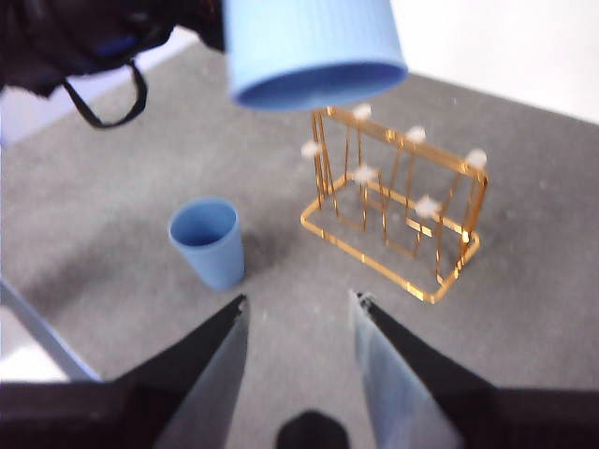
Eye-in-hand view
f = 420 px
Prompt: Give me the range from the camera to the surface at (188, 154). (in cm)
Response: 74.4 cm

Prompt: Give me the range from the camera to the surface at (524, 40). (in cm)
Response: 68.6 cm

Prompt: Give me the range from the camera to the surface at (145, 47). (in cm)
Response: 26.1 cm

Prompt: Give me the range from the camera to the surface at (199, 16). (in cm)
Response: 26.4 cm

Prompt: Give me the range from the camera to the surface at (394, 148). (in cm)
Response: 70.5 cm

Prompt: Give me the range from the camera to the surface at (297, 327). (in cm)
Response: 51.5 cm

